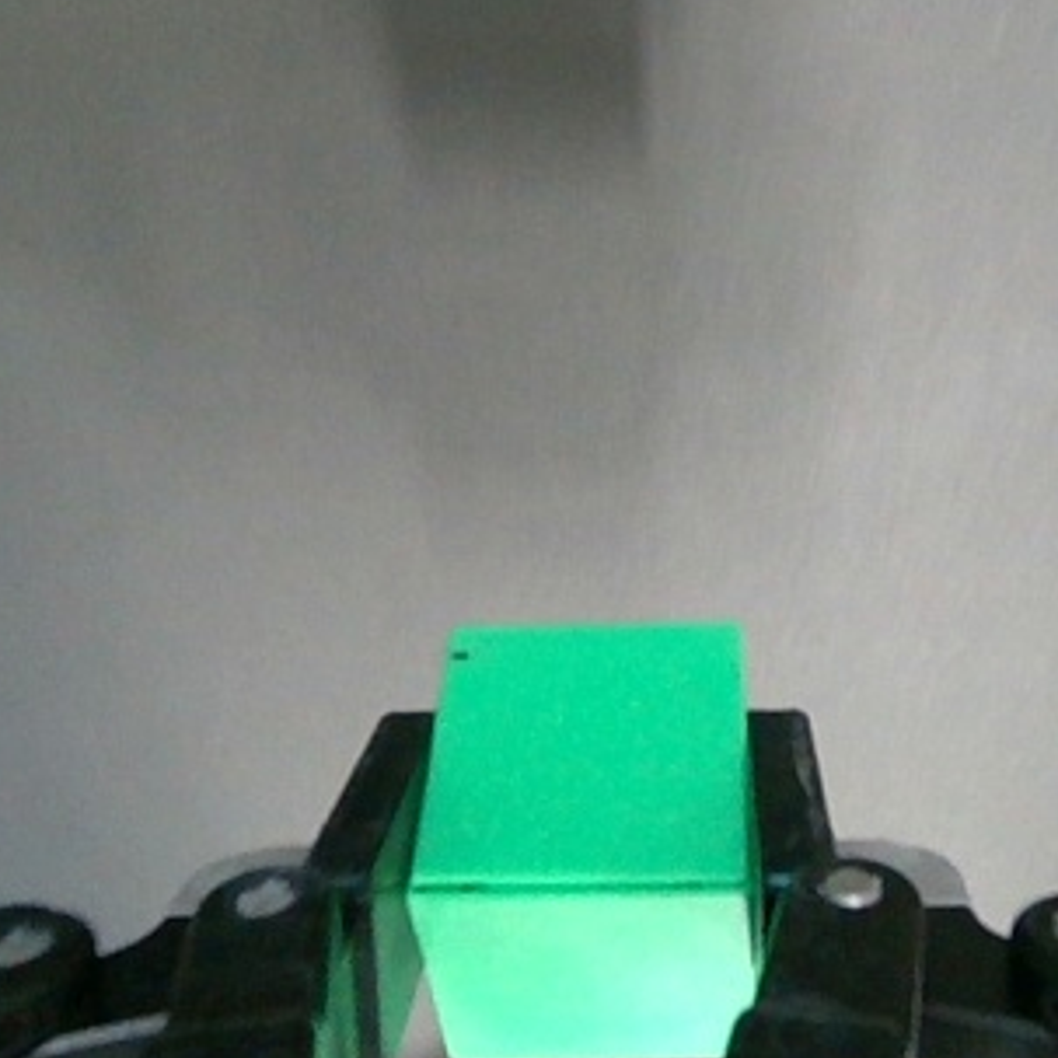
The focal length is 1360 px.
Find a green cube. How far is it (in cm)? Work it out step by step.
Pixel: (581, 895)
Edge pixels: (420, 843), (752, 843)
Size in pixels = 752 − 420 = 332 px
True size ≈ 3.1 cm
Distance from the camera = focal length × true size / size in pixels = 1360 × 3.1 / 332 = 12.7 cm
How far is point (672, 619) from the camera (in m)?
0.278
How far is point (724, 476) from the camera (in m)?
0.254
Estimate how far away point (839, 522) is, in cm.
26.0
